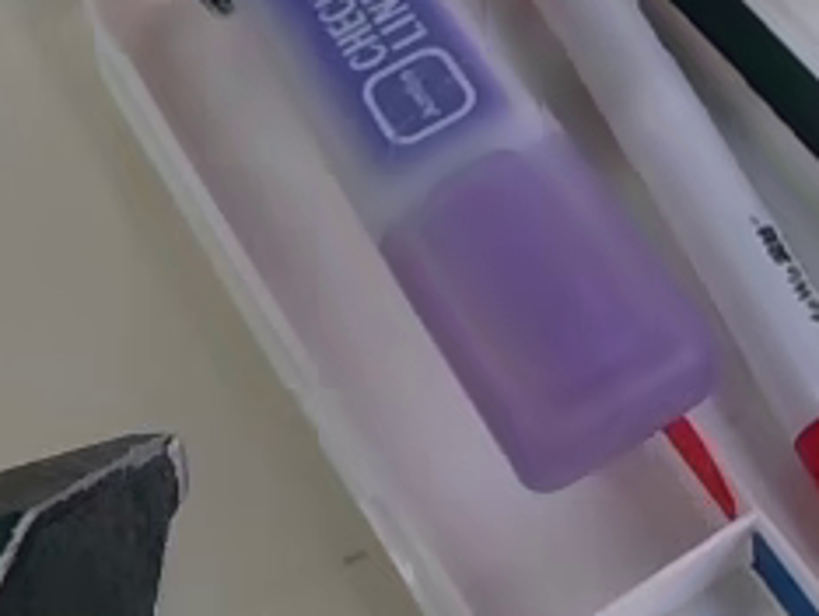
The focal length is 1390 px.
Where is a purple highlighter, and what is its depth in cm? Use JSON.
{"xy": [579, 348], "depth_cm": 15.9}
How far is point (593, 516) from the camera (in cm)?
19.1
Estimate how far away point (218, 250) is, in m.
0.21
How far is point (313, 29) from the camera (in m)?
0.18
